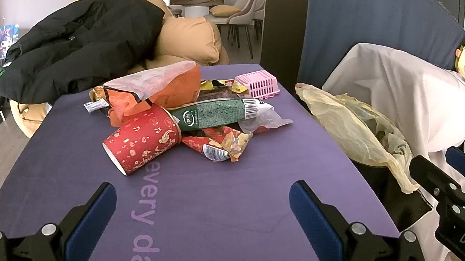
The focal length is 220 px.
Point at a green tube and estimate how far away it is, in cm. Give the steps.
Pixel: (217, 114)
Edges: (212, 99), (217, 127)
Span in the image = sqrt((217 - 212)**2 + (127 - 99)**2) = 28 px
Actual span ~ 3.8 cm
Depth = focal length * actual span / span in the image = 220 * 3.8 / 28 = 29.9 cm
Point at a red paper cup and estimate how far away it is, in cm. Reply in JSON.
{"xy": [143, 140], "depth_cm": 24.4}
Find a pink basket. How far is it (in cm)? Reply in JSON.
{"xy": [258, 82], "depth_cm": 38.9}
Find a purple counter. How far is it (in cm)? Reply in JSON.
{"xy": [238, 253], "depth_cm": 17.2}
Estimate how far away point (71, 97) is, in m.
0.46
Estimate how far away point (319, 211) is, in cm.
7.7
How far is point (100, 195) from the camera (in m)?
0.09
